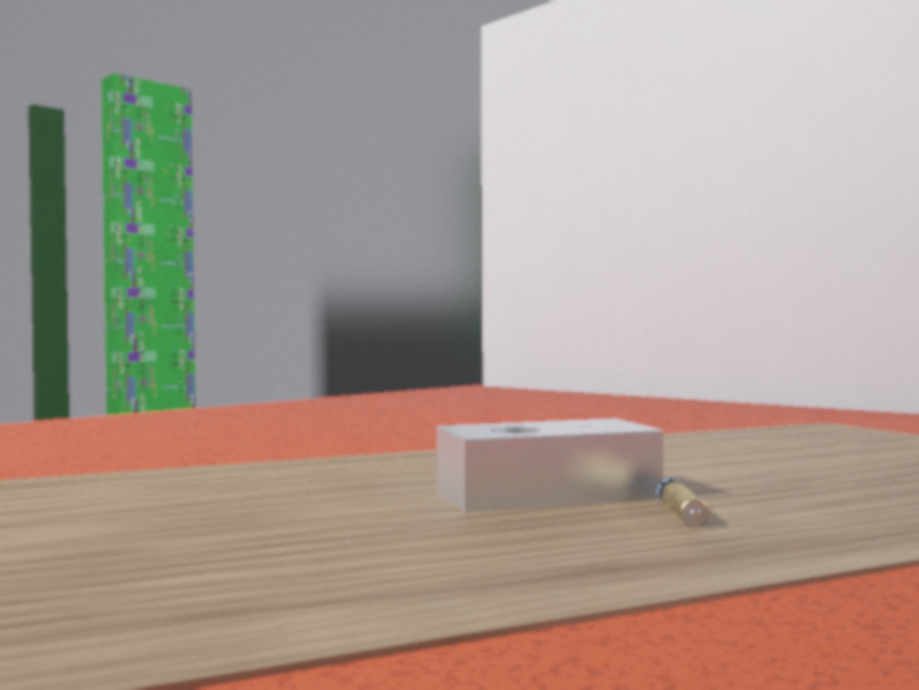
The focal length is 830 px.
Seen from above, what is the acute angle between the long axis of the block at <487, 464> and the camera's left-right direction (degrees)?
16
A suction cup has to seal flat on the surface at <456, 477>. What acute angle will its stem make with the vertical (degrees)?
90
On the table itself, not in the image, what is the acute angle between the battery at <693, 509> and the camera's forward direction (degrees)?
2
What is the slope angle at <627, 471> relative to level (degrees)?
90
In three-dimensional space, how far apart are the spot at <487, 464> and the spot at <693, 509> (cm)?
8
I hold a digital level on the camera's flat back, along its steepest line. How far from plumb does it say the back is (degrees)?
1
